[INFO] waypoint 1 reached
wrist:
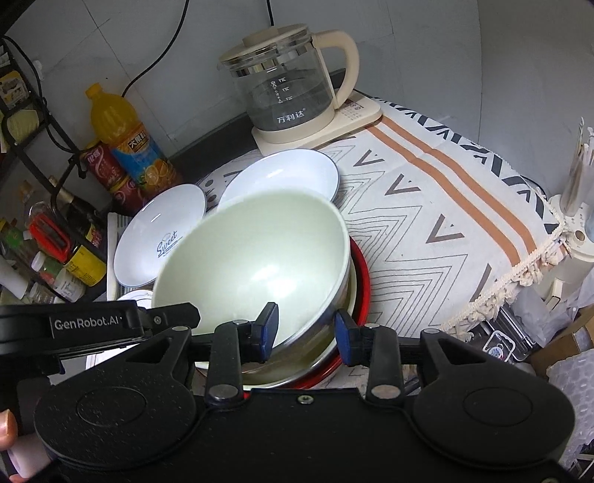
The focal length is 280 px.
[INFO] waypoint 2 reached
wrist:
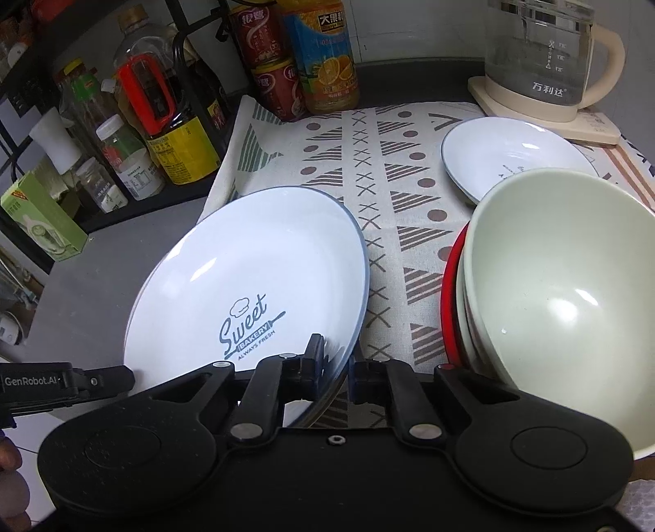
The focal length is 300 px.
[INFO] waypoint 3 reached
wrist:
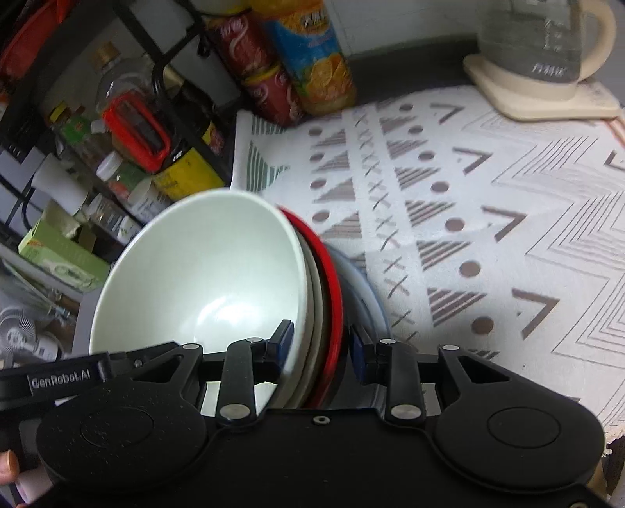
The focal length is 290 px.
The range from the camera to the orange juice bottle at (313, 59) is 11.3 inches.
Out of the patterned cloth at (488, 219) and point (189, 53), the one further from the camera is point (189, 53).
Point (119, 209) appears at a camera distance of 14.0 inches.
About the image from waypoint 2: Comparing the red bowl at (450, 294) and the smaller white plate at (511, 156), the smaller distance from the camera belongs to the red bowl.
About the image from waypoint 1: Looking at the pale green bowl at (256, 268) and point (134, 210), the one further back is point (134, 210).
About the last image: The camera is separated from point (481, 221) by 8.9 inches.
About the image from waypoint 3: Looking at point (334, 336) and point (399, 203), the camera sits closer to point (334, 336).
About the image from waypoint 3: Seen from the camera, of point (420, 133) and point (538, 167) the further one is point (420, 133).
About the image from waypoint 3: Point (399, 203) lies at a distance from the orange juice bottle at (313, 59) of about 8.1 inches.
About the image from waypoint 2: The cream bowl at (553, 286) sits 6.4 inches from the camera.
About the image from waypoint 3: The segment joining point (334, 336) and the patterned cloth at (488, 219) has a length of 7.5 inches.
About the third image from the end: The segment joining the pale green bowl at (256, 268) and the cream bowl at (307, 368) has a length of 4.1 inches.
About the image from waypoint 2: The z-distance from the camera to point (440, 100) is 14.3 inches.
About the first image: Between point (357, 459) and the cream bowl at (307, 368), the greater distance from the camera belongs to the cream bowl at (307, 368).
